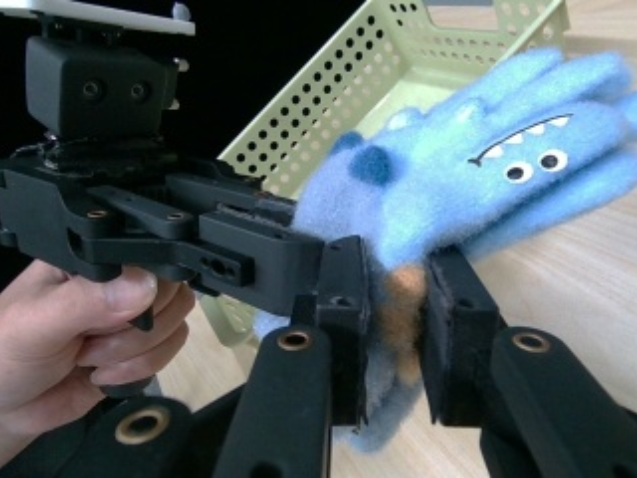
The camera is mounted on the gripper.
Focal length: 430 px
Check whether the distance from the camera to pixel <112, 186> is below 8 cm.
nope

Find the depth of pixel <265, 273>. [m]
roughly 0.122 m

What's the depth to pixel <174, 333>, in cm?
roughly 20.4 cm

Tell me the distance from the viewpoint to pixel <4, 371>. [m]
roughly 0.171 m

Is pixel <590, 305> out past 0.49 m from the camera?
nope

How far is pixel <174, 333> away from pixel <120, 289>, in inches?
roughly 2.5 in

